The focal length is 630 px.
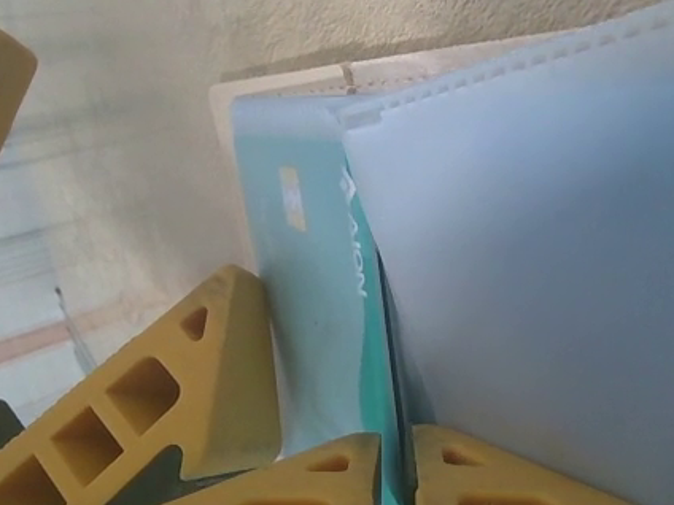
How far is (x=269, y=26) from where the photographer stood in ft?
0.370

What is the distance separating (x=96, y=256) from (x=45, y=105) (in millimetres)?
91

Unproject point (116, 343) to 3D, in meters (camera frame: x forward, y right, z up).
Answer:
(0.419, -0.141, -0.059)

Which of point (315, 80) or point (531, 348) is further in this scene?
point (315, 80)

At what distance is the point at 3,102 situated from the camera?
178 millimetres

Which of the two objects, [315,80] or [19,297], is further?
[19,297]

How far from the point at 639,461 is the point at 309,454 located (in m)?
0.040

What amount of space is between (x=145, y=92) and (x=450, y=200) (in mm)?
141

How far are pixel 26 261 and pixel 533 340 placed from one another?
2.348 feet

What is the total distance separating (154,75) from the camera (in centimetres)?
17.8

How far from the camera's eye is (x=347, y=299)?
10.6cm

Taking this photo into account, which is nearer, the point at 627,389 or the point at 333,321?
the point at 627,389

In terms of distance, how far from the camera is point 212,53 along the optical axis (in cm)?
13.9

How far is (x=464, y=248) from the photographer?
78 millimetres

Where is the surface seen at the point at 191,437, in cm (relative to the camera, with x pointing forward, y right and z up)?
(10.7, -2.4, -3.1)

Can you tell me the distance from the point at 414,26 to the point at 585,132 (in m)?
0.031

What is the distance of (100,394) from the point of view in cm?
11.1

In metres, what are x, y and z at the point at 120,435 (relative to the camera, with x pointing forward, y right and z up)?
(0.108, -0.036, -0.030)

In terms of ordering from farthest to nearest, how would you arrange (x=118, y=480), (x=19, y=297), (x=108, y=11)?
(x=19, y=297) → (x=108, y=11) → (x=118, y=480)

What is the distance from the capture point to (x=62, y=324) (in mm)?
736

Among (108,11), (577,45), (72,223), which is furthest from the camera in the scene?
(72,223)

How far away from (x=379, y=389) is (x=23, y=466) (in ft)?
0.194

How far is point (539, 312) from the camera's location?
70mm
